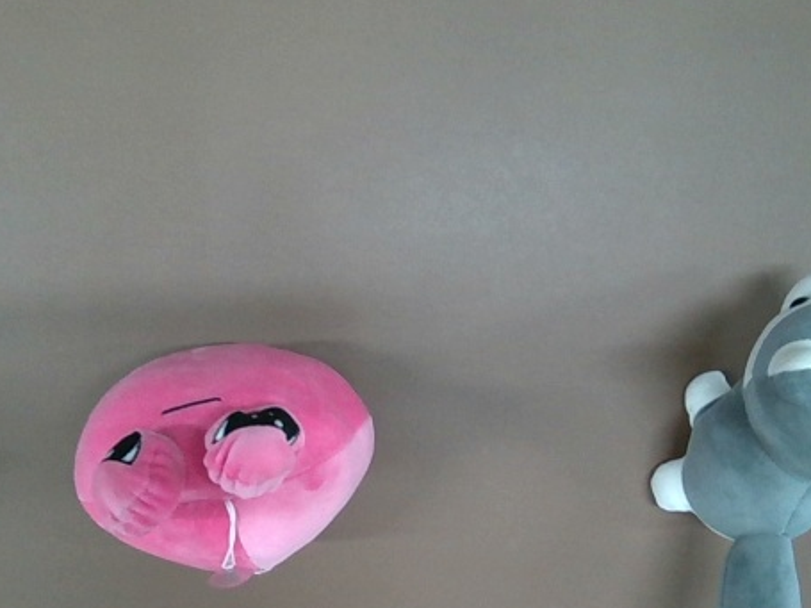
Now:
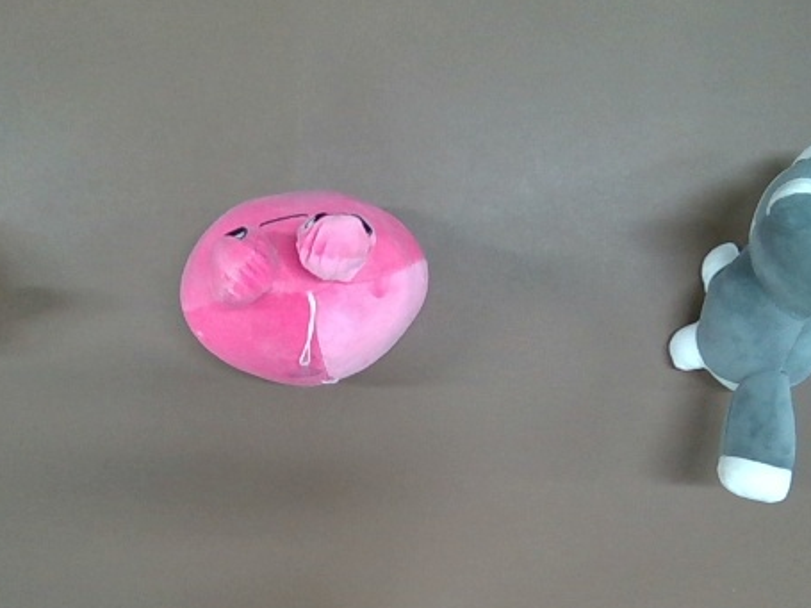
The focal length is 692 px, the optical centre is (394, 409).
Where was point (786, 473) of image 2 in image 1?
out of view
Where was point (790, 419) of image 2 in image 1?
[795, 590]
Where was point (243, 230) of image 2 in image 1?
[137, 440]
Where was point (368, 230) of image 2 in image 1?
[293, 434]
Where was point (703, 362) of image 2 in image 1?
[690, 507]
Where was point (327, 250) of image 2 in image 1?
[241, 475]
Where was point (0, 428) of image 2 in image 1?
out of view
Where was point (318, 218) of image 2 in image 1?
[230, 428]
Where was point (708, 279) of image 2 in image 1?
[693, 412]
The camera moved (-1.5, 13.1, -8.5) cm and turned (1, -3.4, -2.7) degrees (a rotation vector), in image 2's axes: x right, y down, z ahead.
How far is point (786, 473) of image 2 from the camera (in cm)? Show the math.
Same point in image 1: out of view, so can't triangulate
Depth by eye ≈ 51.4 cm
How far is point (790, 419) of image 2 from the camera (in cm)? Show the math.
Same point in image 1: (795, 590)
Lens distortion: small
Without the rotation = (795, 590) rotated by (-1, 3.4, 2.7) degrees = (844, 630)
Shift in y = 630 - 419 = 211 px
Pixels from centre = 630 - 409 = 221 px
Depth = (focal length * move down - pixels from centre * move ahead) / shift = (692 * 13.1 - 221 * (-8.5)) / 211 = (9065.2 - (-1878.5)) / 211 = 10943.7 / 211 = 51.9 cm
